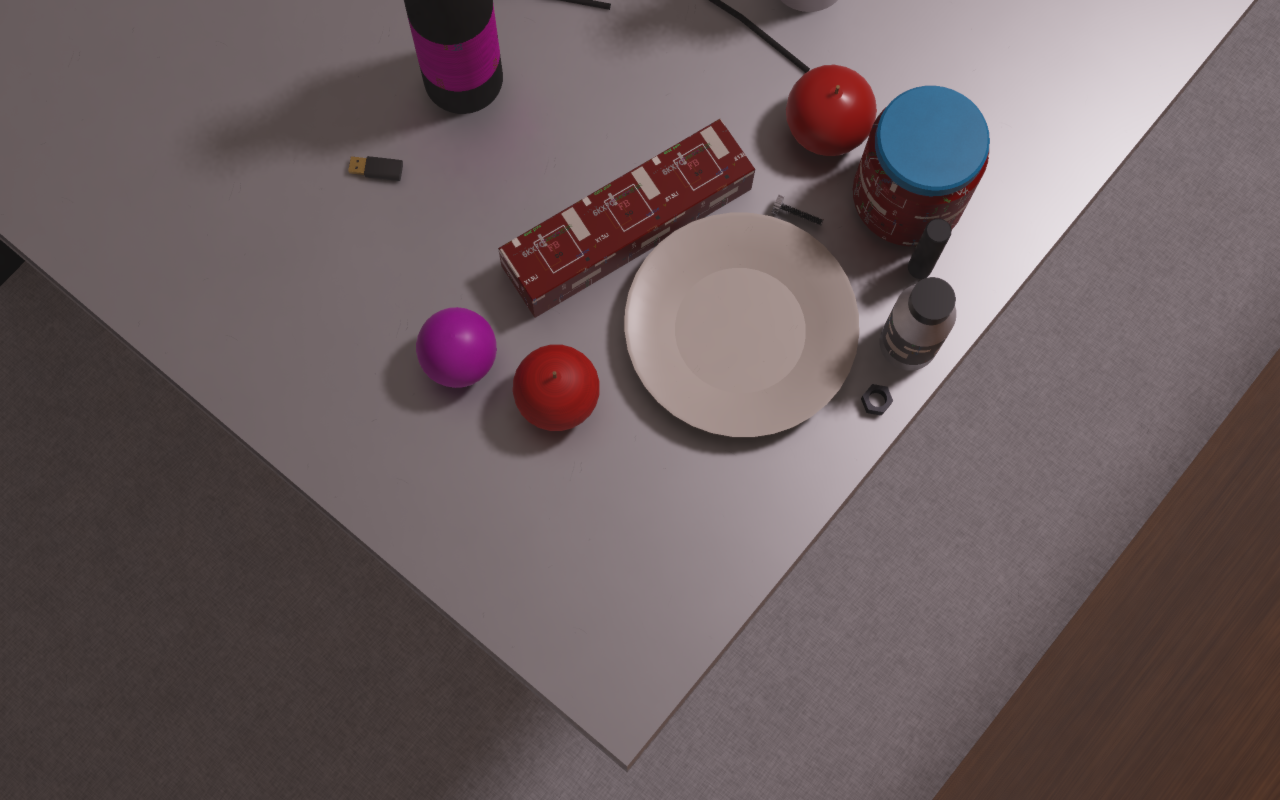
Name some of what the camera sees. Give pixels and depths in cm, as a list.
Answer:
- nut (878, 390): 127.1 cm
- bolt (794, 211): 130.3 cm

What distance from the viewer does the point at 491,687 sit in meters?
2.117

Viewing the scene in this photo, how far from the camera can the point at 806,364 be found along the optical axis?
127.5 centimetres

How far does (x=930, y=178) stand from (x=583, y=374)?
10.69 inches

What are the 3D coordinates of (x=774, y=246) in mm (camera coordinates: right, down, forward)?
(98, -112, 1292)

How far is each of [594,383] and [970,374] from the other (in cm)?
108.8

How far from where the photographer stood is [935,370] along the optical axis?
1283 millimetres

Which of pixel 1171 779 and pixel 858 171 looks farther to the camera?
pixel 858 171

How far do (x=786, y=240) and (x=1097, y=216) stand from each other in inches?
43.73

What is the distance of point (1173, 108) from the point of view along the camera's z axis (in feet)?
7.620

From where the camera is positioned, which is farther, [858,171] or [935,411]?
[935,411]

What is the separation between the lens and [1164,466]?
2.199 m

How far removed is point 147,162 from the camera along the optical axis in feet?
4.315

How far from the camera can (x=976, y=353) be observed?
7.326ft

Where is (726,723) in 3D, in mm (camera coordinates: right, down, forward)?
(103, 385, 2111)

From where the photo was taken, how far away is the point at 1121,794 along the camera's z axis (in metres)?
1.224

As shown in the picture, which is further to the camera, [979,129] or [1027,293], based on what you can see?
[1027,293]

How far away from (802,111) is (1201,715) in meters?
0.500
